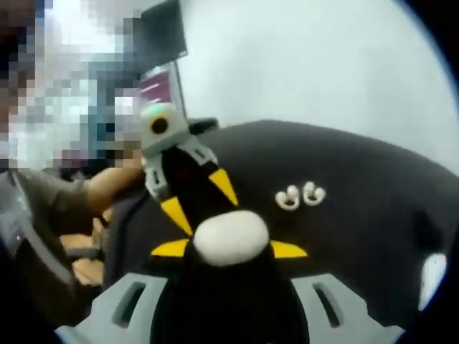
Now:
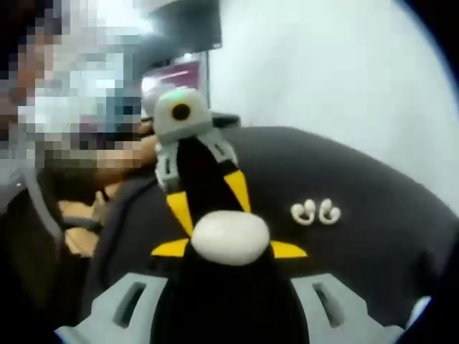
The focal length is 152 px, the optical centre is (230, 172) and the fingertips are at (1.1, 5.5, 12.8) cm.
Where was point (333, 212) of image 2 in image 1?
[317, 193]
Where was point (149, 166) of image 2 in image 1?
[139, 181]
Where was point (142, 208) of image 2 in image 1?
[140, 221]
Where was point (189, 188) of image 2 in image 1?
[180, 194]
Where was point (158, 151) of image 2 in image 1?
[145, 165]
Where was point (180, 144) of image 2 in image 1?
[163, 155]
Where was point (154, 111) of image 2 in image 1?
[134, 129]
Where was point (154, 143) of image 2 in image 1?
[139, 159]
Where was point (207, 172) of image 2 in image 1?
[193, 176]
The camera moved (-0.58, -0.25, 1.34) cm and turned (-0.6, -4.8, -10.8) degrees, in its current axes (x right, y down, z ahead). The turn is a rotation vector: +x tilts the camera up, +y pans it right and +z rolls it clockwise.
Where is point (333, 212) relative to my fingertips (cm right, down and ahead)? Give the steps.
In image 1: (317, 193)
Lens distortion: too large to triangulate
Depth by eye ≈ 13.7 cm
Right of the camera ≈ 11.6 cm
Down from the camera ≈ 4.4 cm
Offset = (right, down, depth) − fingertips = (11.6, 4.4, 13.7) − (1.1, 5.5, 12.8) = (10.5, -1.1, 0.9) cm
Between the fingers? no
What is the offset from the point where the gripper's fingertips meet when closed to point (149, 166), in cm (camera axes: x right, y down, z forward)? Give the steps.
In image 1: (139, 181)
Lens distortion: too large to triangulate
Depth by eye ≈ 28.1 cm
Right of the camera ≈ -16.6 cm
Down from the camera ≈ -1.3 cm
Offset = (right, down, depth) − fingertips = (-16.6, -1.3, 28.1) − (1.1, 5.5, 12.8) = (-17.7, -6.8, 15.3) cm
Between the fingers? no
